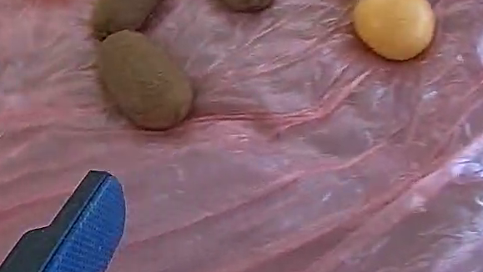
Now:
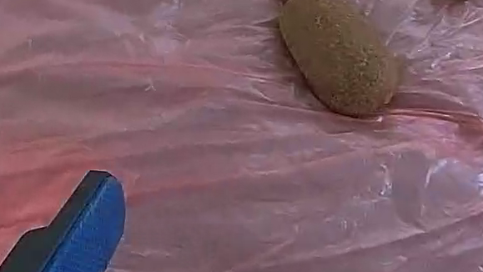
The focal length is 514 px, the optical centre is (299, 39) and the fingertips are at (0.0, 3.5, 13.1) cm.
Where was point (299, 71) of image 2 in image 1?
[114, 101]
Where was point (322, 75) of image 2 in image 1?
[127, 101]
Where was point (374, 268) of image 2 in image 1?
[173, 248]
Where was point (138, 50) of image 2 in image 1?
out of view
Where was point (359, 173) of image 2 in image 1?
[156, 174]
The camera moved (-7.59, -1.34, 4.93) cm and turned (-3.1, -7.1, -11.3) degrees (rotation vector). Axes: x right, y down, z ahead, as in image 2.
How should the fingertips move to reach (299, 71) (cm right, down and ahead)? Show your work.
In image 1: (114, 101)
Lens distortion: too large to triangulate
Estimated depth ≈ 25.3 cm
Right of the camera = (x - centre x) · depth / focal length = (299 - 299) · 25.3 / 514 = 0.0 cm
Down from the camera = (y - centre y) · depth / focal length = (71 - 39) · 25.3 / 514 = 1.6 cm
Offset = (right, down, depth) - fingertips = (0.0, 1.6, 25.3) - (0.0, 3.5, 13.1) = (0.0, -1.9, 12.2) cm
If I closed now, would that point be between the fingertips? no
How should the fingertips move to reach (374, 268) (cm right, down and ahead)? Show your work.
In image 1: (173, 248)
Lens distortion: too large to triangulate
Estimated depth ≈ 18.3 cm
Right of the camera ≈ 2.9 cm
Down from the camera ≈ 8.8 cm
Offset = (right, down, depth) - fingertips = (2.9, 8.8, 18.3) - (0.0, 3.5, 13.1) = (2.9, 5.3, 5.2) cm
If I closed now, would that point be between the fingertips? no
